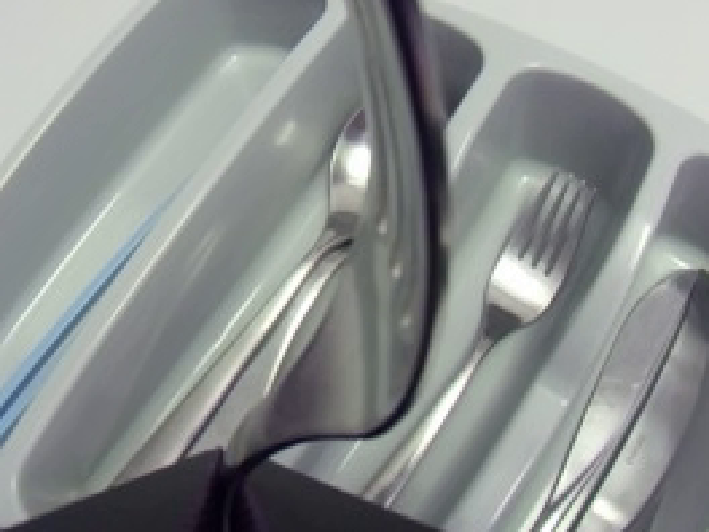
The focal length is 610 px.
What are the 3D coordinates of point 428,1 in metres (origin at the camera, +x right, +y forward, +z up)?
(0.032, 0.218, 0.100)

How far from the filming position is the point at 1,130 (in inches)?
11.75

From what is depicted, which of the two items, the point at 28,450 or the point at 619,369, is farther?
the point at 619,369

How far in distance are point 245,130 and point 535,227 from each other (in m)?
0.108

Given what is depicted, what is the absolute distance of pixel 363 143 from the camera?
0.234 metres

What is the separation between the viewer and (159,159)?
0.269m

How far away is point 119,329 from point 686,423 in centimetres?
20.1

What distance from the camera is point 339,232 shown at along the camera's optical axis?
23.4 cm

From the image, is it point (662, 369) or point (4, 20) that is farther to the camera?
point (4, 20)

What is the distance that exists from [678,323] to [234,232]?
0.171 meters

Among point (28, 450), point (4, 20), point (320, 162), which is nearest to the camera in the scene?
point (28, 450)

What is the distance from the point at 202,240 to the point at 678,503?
0.183 m

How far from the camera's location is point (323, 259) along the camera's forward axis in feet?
0.755

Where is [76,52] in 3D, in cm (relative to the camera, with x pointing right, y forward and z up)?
(-15.7, 31.6, 12.9)

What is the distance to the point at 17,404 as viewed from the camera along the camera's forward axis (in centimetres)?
22.2

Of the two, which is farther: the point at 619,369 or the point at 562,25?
the point at 562,25

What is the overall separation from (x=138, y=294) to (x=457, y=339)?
11.1cm

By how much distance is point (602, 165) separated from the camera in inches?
8.19

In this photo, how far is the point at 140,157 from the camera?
0.267m

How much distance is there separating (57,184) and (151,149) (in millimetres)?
50

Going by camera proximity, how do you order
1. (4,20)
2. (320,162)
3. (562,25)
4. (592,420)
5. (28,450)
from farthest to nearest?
(4,20) > (562,25) > (320,162) > (592,420) > (28,450)

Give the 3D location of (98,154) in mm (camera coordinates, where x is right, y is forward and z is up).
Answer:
(-110, 247, 50)

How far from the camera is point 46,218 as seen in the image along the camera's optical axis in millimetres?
236
